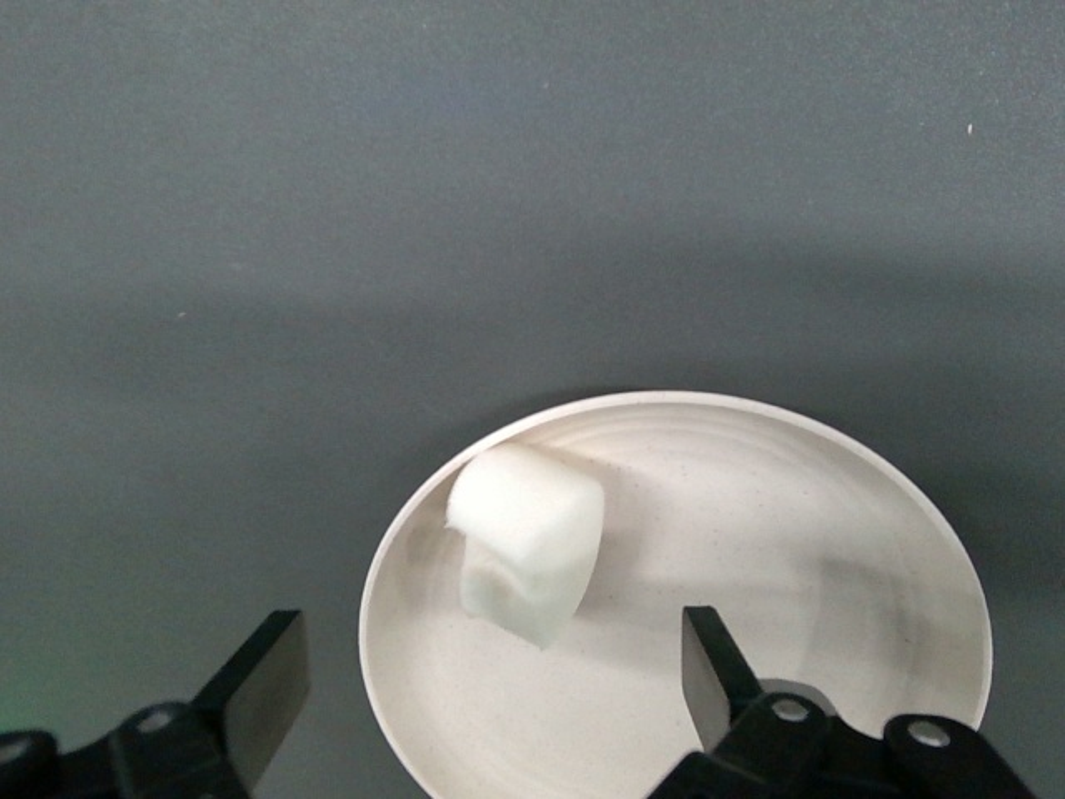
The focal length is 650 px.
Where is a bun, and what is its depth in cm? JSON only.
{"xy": [523, 541], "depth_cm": 18.8}
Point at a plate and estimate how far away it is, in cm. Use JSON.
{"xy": [866, 516], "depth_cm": 19.8}
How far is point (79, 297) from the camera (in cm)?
21.9
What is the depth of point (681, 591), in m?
0.225
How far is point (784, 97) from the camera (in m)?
0.174
